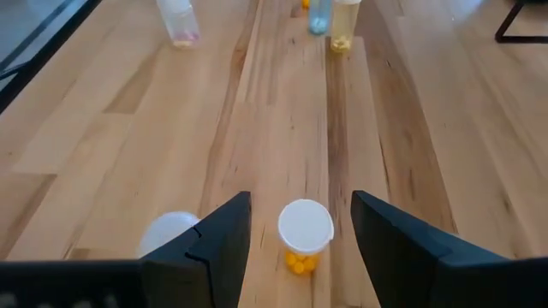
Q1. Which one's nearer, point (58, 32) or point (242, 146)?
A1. point (242, 146)

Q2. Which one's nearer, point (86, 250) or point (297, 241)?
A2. point (297, 241)

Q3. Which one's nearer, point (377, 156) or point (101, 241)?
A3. point (101, 241)

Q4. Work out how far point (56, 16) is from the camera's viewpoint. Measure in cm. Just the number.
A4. 36.9

